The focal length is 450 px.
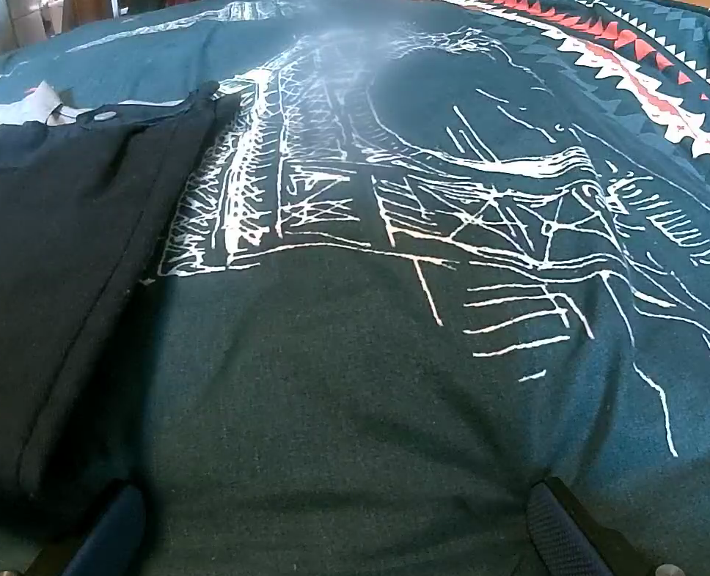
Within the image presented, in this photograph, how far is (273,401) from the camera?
11.1 centimetres

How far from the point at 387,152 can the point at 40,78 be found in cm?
59.3

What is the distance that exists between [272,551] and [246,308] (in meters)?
0.071

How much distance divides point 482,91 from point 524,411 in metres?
0.207

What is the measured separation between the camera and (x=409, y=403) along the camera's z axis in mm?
109

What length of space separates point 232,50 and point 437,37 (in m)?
0.182

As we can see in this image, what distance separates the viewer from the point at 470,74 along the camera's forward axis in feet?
0.875

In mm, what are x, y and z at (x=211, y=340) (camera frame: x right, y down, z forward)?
(-41, 15, 126)

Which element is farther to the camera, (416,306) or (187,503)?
(416,306)

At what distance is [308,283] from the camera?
13.9cm

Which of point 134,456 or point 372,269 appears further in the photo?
point 372,269

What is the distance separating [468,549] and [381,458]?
0.031m

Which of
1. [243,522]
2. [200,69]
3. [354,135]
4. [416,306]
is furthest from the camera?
[200,69]

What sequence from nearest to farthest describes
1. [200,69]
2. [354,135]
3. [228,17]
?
[354,135] → [200,69] → [228,17]

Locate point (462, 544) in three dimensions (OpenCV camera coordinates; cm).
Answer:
(2.5, 5.8, 9.0)

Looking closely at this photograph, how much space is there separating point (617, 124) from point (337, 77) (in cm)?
17.5

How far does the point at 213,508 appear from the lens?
0.309 ft

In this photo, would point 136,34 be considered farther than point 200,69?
Yes

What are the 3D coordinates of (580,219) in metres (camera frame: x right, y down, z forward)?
(0.090, -0.030, 0.164)

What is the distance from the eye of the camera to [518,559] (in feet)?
0.287

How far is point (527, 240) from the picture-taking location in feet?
0.517

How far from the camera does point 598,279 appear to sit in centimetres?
13.9

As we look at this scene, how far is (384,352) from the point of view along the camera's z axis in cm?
11.8
